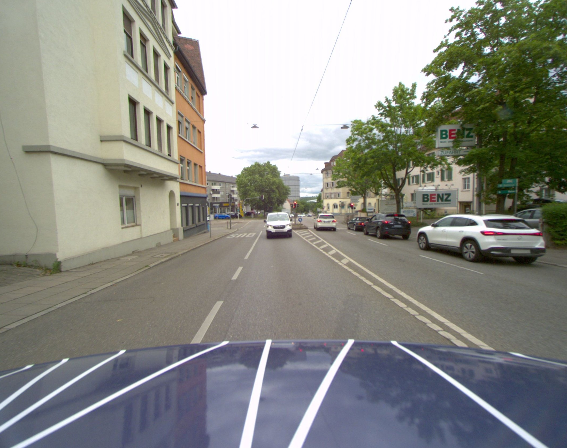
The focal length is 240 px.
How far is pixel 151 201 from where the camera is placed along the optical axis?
493 inches

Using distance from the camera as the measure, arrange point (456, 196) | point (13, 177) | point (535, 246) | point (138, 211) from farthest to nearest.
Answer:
point (456, 196), point (138, 211), point (535, 246), point (13, 177)

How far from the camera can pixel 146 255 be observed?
34.9 feet

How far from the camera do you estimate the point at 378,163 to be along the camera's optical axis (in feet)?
82.7

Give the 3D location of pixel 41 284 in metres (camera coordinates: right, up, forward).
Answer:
(-6.45, -1.61, 6.12)

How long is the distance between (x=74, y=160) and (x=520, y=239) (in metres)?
14.0

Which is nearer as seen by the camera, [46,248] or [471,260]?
[46,248]

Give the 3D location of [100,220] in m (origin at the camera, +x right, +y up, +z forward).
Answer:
(-6.88, 0.12, 8.71)

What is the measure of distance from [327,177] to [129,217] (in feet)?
211

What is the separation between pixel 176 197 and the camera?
15983 millimetres

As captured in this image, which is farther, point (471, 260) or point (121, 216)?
point (121, 216)

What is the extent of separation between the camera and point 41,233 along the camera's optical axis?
6.73m

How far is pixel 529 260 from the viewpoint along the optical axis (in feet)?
25.2

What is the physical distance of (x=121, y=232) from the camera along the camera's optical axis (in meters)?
10.0

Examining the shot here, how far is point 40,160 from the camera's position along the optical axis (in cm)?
653

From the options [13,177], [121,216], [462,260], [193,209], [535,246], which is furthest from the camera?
[193,209]

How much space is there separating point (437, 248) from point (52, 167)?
13.7 m

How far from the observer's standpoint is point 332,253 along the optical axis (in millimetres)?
10371

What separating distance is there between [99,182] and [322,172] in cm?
7502

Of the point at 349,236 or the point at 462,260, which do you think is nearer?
the point at 462,260

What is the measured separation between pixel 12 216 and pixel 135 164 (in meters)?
4.21

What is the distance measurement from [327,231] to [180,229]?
12313 millimetres

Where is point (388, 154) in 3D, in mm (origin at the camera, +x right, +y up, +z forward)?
(8601, 5747, 20693)
